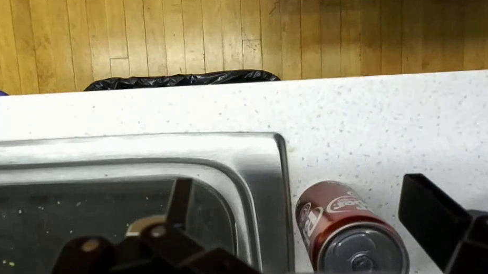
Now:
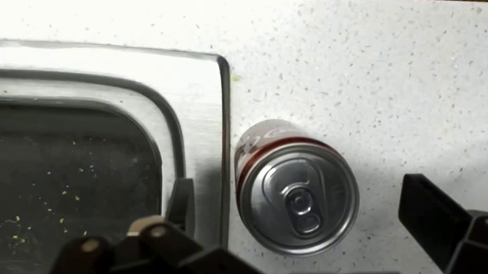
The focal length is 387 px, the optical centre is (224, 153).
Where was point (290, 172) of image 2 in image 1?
[354, 244]
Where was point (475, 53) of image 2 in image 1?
out of view
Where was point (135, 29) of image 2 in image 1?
[206, 118]
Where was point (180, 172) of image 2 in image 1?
[250, 227]
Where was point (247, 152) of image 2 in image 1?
[313, 221]
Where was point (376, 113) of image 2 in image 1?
[412, 168]
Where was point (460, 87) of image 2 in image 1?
[484, 141]
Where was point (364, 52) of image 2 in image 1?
[397, 119]
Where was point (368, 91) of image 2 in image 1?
[403, 150]
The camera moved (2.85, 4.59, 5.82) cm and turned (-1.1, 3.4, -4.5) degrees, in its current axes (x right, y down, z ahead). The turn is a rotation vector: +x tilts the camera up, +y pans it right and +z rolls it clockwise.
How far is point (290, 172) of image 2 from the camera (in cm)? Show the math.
Same point in image 1: (354, 244)
Lens distortion: small
With the camera's turn undone = (354, 244) rotated by (1.1, -3.4, 4.5) degrees = (321, 243)
Parallax in y = 243 − 172 = 71 px
Pixels from centre = 243 − 153 = 90 px
Depth = (focal length × move down − pixels from centre × move ahead) / parallax = (387 × 4.59 − 90 × 5.82) / 71 = (1776.33 − 523.8) / 71 = 1252.53 / 71 = 17.6 cm
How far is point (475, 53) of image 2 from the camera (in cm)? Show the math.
Same point in image 1: out of view, so can't triangulate
Depth by eye ≈ 26.8 cm
